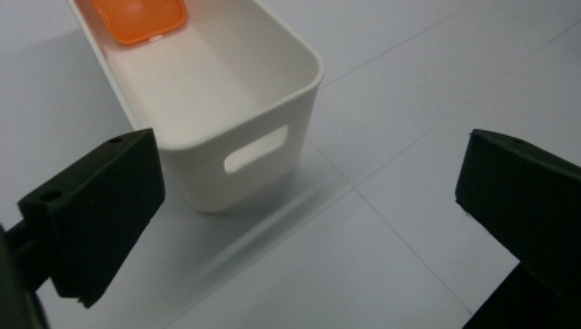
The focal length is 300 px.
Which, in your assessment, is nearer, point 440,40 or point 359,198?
point 359,198

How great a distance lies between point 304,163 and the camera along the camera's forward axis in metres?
0.234

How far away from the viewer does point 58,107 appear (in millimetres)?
250

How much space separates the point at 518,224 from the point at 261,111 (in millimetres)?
103

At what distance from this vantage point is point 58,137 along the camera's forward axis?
0.235m

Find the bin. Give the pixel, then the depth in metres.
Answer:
(226, 88), 0.267 metres

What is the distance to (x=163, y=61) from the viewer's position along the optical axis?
0.921ft

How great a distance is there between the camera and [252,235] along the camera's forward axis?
0.667 feet

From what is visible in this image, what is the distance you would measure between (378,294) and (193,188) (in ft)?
0.431

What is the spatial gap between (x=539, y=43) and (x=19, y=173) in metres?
0.502

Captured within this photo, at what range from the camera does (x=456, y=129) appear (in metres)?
0.258

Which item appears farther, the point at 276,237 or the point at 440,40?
the point at 440,40

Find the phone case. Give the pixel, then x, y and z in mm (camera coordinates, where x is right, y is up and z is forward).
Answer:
(137, 17), at (-147, 142, 283)

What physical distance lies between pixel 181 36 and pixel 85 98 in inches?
4.22

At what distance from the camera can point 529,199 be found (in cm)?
6.8

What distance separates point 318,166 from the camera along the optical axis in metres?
0.233

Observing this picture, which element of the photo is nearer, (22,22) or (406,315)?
(406,315)

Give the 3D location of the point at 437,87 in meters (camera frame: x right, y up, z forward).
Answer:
(0.140, 0.074, 0.282)

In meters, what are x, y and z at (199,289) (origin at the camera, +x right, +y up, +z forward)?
(-0.057, -0.078, 0.184)
